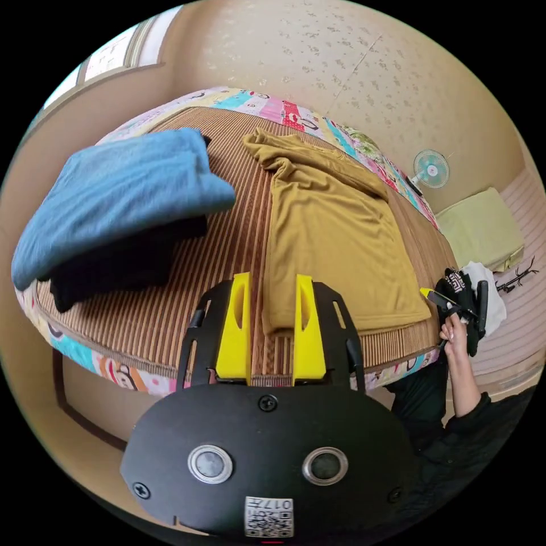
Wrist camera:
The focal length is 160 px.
Of the surface at (381, 269) and the surface at (333, 348), the one sitting further away is the surface at (381, 269).
Of the surface at (393, 178) and the surface at (384, 241), the one sitting further away is the surface at (393, 178).
Of the surface at (167, 366) and the surface at (256, 248), the one sitting further away is the surface at (256, 248).
The photo places the surface at (170, 182) at a depth of 0.11m.
The distance separating the surface at (393, 178) and the surface at (333, 348) is roughly 1.20m.
